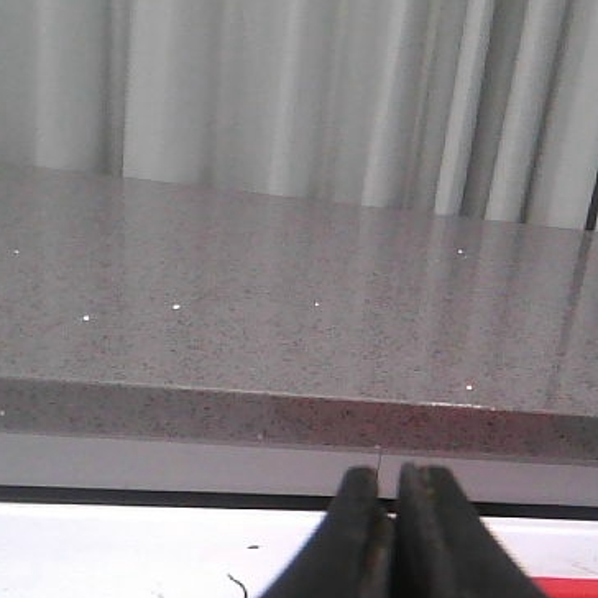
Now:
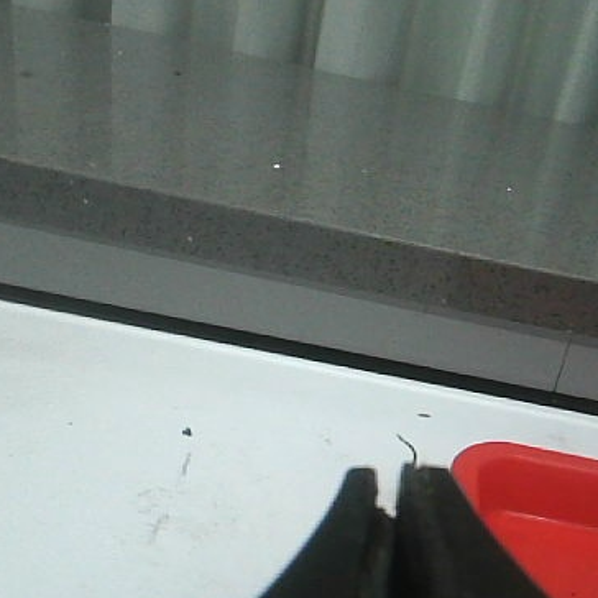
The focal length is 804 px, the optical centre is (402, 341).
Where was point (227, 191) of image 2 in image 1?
[37, 360]
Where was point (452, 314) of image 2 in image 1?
[270, 446]
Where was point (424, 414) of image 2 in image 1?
[254, 546]
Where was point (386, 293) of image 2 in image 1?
[205, 436]
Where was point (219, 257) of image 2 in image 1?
[35, 425]
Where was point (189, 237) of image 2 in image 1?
[2, 411]
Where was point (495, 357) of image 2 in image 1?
[315, 477]
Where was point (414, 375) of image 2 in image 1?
[243, 503]
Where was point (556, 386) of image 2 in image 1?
hidden
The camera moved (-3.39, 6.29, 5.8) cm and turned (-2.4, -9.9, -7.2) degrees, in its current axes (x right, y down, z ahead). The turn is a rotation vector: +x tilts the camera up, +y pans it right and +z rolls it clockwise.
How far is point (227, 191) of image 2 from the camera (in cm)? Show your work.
In image 1: (37, 360)
Lens distortion: small
Corrected for the turn = (37, 360) rotated by (2.4, 9.9, 7.2) degrees = (196, 291)
Disparity in y = 291 - 191 = 100 px
Pixels from centre = 291 - 341 = -50 px
Depth = (focal length * move down - pixels from centre * move ahead) / disparity = (804 * 6.29 - (-50) * 5.8) / 100 = (5057.16 - (-290)) / 100 = 5347.16 / 100 = 53.5 cm
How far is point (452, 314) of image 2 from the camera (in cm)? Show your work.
In image 1: (270, 446)
Lens distortion: small
Corrected for the turn = (270, 446) rotated by (2.4, 9.9, 7.2) degrees = (400, 402)
Disparity in y = 402 - 314 = 88 px
Pixels from centre = 402 - 341 = 61 px
Depth = (focal length * move down - pixels from centre * move ahead) / disparity = (804 * 6.29 - 61 * 5.8) / 88 = (5057.16 - 353.8) / 88 = 4703.36 / 88 = 53.4 cm
